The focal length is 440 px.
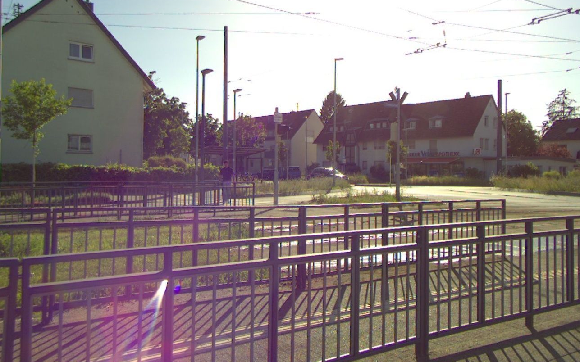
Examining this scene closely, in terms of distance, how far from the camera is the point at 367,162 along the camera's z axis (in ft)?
222

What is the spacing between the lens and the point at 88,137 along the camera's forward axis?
26.6 m

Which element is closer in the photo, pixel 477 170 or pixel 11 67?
pixel 11 67

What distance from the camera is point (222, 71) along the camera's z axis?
30.3 m

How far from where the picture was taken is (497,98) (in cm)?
5009

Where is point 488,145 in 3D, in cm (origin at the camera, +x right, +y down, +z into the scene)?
(2536, -447, 6029)

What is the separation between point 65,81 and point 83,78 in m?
1.15

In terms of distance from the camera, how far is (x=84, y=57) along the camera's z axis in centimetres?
2625

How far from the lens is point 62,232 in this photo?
27.9 ft

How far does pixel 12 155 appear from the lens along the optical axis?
2354 centimetres

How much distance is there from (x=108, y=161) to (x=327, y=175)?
16.6 meters

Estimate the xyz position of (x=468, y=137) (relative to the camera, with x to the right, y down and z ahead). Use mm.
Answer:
(21546, -5227, 56964)

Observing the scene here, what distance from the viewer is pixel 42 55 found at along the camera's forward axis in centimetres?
2441

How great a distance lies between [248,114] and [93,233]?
68.2 meters

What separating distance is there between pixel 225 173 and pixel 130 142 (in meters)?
12.7

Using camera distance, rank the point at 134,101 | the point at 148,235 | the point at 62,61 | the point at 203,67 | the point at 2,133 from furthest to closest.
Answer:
1. the point at 134,101
2. the point at 62,61
3. the point at 2,133
4. the point at 203,67
5. the point at 148,235

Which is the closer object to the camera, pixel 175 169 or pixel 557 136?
pixel 175 169

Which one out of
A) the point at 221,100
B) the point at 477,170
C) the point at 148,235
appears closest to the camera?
the point at 148,235

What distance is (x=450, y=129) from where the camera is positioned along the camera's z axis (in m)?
58.3

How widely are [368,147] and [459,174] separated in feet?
73.4

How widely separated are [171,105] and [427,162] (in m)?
34.1

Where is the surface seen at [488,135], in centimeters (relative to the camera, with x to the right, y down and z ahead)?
(2535, -568, 6024)
